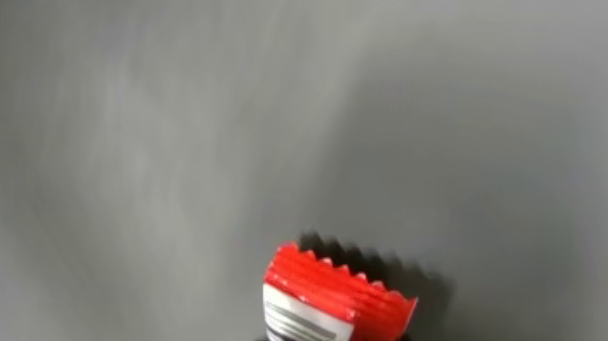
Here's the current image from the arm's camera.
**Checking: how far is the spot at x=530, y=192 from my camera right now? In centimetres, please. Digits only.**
8

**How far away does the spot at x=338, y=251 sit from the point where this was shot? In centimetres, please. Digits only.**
9

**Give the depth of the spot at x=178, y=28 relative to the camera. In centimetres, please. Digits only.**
9

